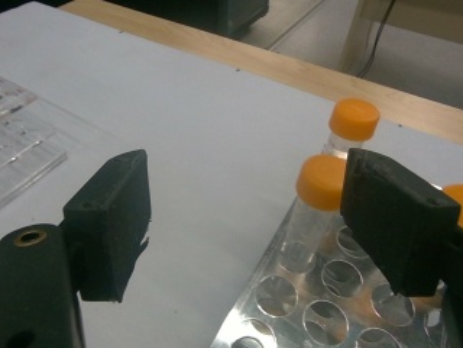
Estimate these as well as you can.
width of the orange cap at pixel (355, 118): 2.0 cm
